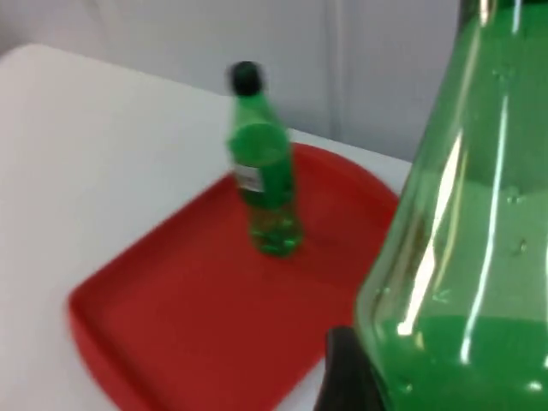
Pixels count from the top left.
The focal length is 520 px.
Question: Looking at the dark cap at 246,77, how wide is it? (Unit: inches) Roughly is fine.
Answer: 1 inch

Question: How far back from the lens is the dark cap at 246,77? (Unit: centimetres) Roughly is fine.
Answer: 44 centimetres

